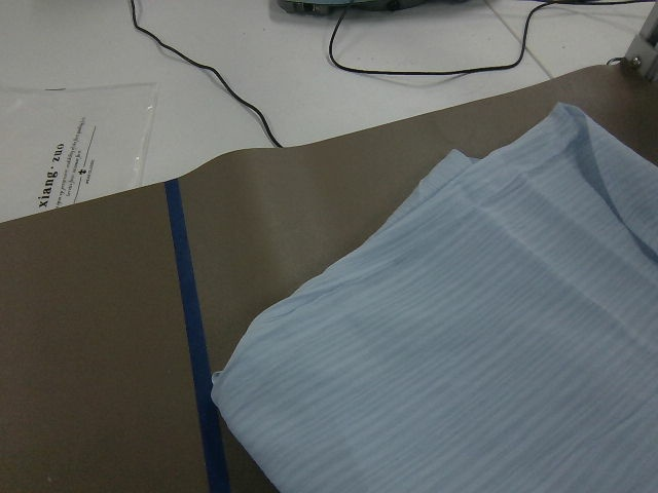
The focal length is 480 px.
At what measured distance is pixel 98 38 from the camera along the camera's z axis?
62.3cm

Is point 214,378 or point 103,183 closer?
point 214,378

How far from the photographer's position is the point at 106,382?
27.0 centimetres

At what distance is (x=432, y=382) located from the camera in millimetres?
260

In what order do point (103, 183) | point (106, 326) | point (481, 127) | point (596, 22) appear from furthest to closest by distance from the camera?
point (596, 22)
point (103, 183)
point (481, 127)
point (106, 326)

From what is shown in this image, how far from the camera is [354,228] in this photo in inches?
12.49

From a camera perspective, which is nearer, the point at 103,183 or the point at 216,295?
the point at 216,295

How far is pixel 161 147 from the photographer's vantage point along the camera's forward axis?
20.12 inches

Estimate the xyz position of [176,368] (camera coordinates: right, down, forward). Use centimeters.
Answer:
(-8.7, 6.8, 27.3)

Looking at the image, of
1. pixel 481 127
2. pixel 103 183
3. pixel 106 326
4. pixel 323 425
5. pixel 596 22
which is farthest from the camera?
pixel 596 22

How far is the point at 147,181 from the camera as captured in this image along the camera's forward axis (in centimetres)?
48.5

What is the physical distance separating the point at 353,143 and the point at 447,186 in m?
0.079

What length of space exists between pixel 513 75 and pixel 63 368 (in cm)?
52.6

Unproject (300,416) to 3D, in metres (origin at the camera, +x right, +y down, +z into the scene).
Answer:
(-0.015, 0.089, 0.254)

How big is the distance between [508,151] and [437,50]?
28.7 cm

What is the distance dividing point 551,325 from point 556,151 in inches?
5.40

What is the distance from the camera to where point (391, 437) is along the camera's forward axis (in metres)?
0.247

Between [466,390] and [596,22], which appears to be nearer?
[466,390]

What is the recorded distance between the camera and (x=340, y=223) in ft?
1.050

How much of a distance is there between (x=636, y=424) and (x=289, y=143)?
1.273ft

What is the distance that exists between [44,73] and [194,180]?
392mm

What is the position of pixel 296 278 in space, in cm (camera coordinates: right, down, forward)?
(-2.1, 1.8, 29.9)

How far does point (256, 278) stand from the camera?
0.985 feet
